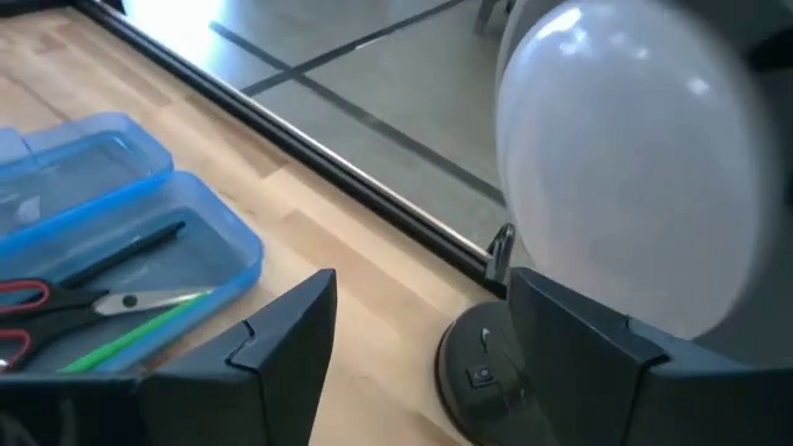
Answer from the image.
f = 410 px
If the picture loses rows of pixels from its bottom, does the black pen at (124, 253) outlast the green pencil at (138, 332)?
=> yes
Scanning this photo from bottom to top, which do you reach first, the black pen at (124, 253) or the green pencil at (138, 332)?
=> the green pencil
